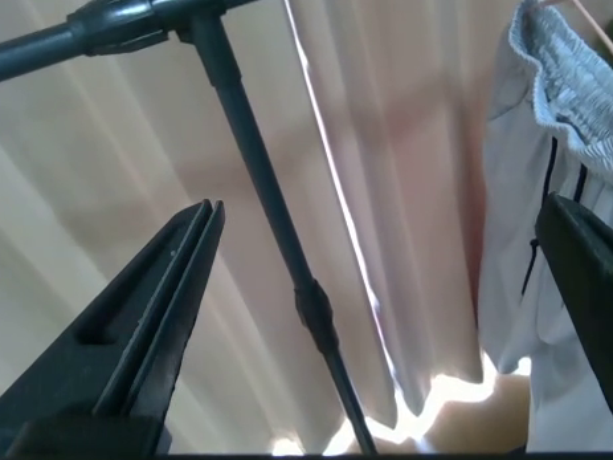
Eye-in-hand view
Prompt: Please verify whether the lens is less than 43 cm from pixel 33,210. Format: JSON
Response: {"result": false}

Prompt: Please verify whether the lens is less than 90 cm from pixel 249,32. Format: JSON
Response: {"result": true}

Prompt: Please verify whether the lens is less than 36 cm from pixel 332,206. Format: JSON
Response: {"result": false}

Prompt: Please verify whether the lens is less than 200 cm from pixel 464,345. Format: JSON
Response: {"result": true}

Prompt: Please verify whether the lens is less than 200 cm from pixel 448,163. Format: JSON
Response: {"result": true}

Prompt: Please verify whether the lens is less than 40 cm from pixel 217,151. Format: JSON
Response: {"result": false}

